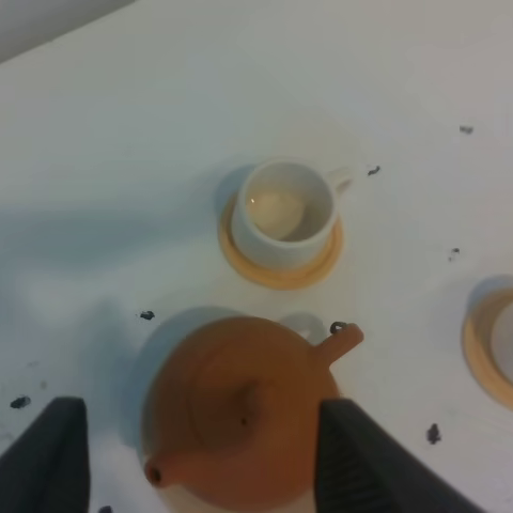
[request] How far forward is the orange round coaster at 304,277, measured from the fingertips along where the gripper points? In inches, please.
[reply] The orange round coaster at 304,277: 9.3 inches.
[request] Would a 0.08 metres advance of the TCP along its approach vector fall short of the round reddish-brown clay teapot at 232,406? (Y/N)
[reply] Y
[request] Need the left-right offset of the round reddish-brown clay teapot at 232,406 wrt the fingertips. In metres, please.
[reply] Something like 0.014 metres to the right.
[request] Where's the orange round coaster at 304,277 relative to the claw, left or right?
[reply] Confirmed: right.
